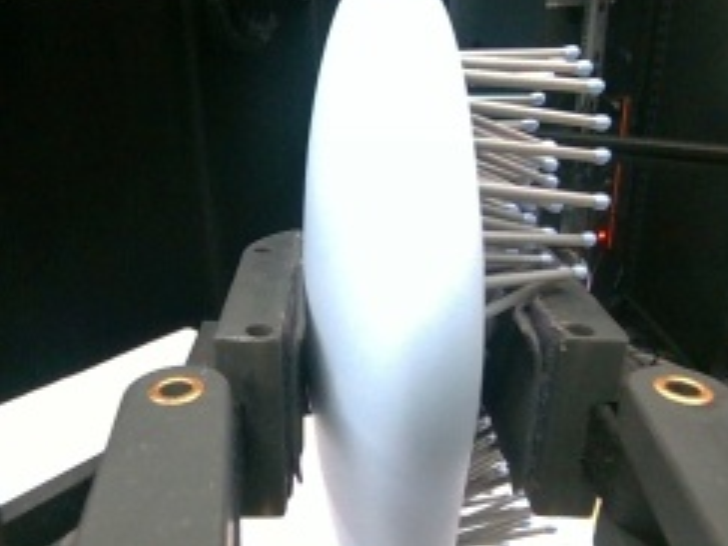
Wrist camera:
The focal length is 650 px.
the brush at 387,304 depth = 0.07 m
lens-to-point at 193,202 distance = 1.30 m
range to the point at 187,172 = 1.28 m
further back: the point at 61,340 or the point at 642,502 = The point at 61,340
